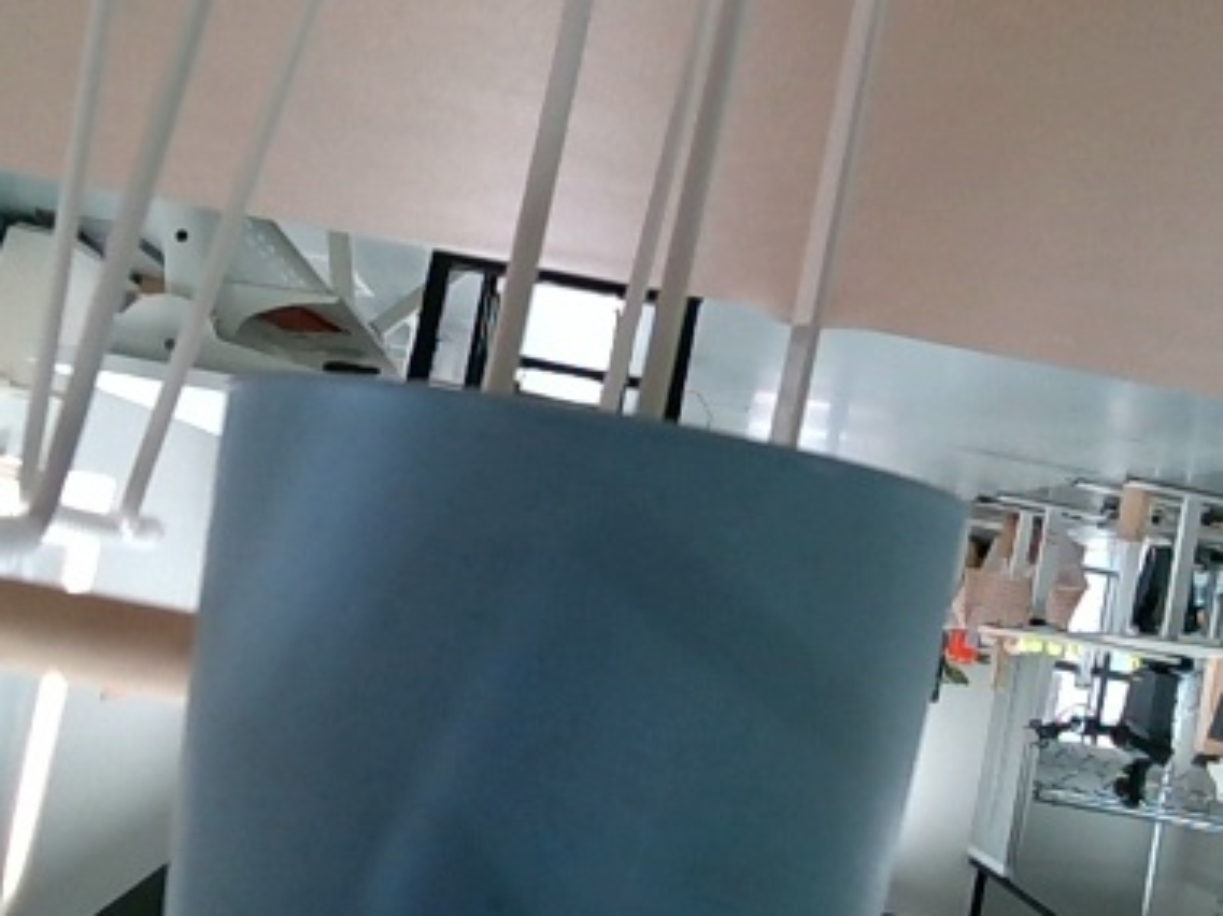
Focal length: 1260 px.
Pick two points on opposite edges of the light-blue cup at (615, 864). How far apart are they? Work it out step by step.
Real span ~ 6.7 cm
Endpoints: (178, 811), (883, 897)
Span in the image = sqrt((883 - 178)**2 + (897 - 811)**2) = 710 px
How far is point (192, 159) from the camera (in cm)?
51.8
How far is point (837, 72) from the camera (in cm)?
32.6
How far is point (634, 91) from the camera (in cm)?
36.6
